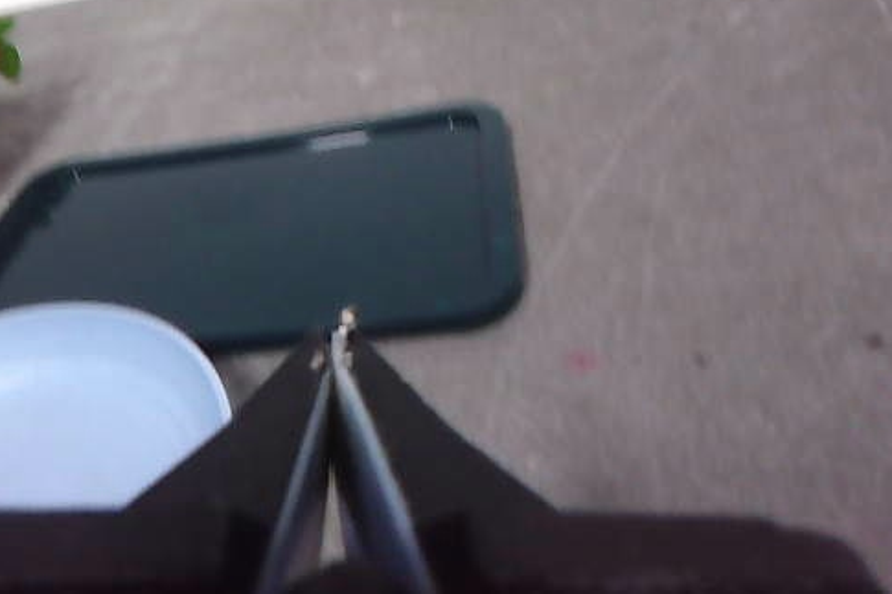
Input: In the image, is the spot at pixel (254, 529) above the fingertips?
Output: No.
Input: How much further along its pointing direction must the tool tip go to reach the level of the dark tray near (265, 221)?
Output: 0.257 meters.
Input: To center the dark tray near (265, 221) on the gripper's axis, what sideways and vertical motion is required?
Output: Left by 0.032 meters, then down by 0.084 meters.
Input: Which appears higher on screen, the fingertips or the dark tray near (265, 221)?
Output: The dark tray near (265, 221).
